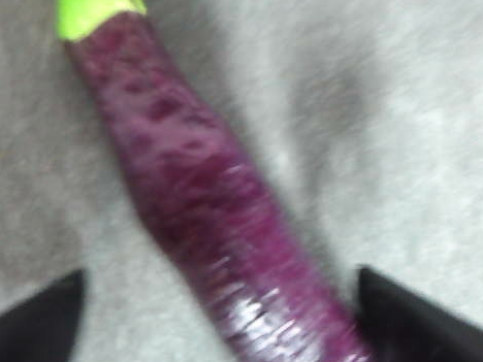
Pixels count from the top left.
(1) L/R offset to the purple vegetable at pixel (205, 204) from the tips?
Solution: Left 0.4 centimetres
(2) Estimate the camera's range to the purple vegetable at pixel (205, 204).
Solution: 11.8 centimetres
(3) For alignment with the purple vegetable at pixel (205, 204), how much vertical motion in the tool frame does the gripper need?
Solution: Up 2.6 centimetres
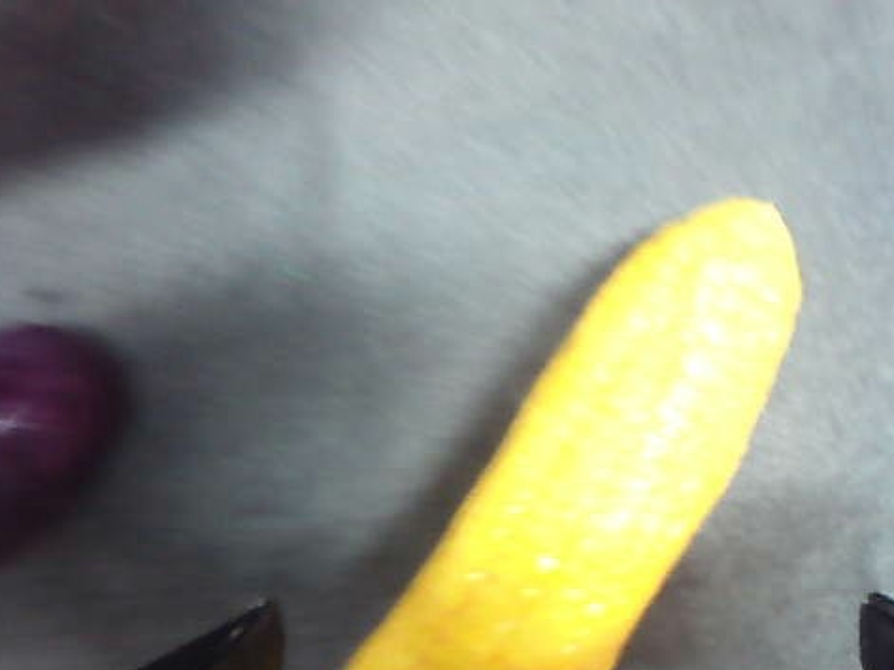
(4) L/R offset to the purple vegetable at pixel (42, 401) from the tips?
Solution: Left 11.0 centimetres
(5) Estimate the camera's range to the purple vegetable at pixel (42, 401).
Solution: 17.8 centimetres
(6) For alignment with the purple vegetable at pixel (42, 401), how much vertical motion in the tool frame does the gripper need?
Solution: Up 2.0 centimetres
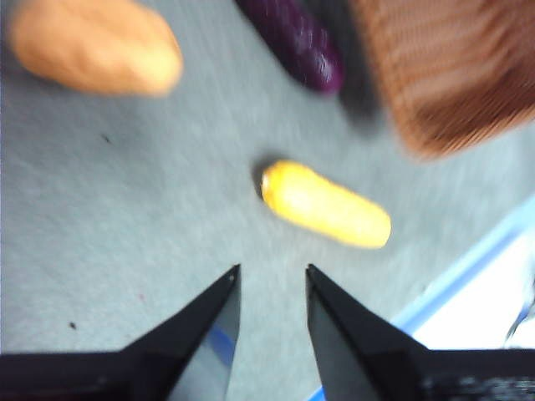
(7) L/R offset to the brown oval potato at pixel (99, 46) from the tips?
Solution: Left 9.6 centimetres
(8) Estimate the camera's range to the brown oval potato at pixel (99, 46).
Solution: 21.0 centimetres
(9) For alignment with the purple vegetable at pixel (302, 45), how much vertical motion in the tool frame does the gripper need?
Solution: Up 8.2 centimetres
